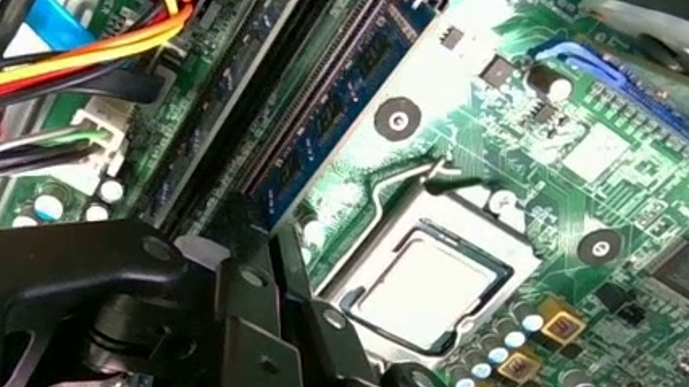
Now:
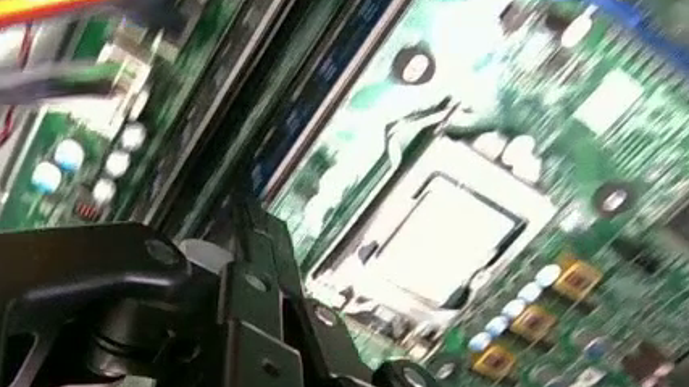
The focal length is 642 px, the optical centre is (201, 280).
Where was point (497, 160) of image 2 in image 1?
[483, 209]
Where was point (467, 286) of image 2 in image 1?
[452, 331]
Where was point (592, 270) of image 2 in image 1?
[579, 315]
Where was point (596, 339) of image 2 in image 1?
[582, 383]
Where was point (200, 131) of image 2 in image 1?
[180, 186]
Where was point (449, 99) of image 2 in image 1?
[433, 150]
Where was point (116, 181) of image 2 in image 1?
hidden
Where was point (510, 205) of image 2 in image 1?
[495, 254]
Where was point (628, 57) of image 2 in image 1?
[613, 112]
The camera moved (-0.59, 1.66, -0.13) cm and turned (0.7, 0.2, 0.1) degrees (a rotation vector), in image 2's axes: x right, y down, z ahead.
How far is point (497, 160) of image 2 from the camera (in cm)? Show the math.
In image 1: (483, 209)
Lens distortion: small
Corrected for the turn = (483, 209) rotated by (-0.7, -0.2, -0.1) degrees = (480, 217)
Shift in y = 217 − 160 = 57 px
Pixels from centre = 217 − 280 = -63 px
Depth = (focal length × move down − pixels from centre × move ahead) / shift = (642 × 1.66 − (-63) × (-0.13)) / 57 = (1065.72 − 8.19) / 57 = 1057.53 / 57 = 18.6 cm
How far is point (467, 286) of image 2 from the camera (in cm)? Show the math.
In image 1: (452, 331)
Lens distortion: small
Corrected for the turn = (452, 331) rotated by (-0.7, -0.2, -0.1) degrees = (450, 338)
Shift in y = 338 − 286 = 52 px
Pixels from centre = 338 − 280 = 58 px
Depth = (focal length × move down − pixels from centre × move ahead) / shift = (642 × 1.66 − 58 × (-0.13)) / 52 = (1065.72 − (-7.54)) / 52 = 1073.26 / 52 = 20.6 cm
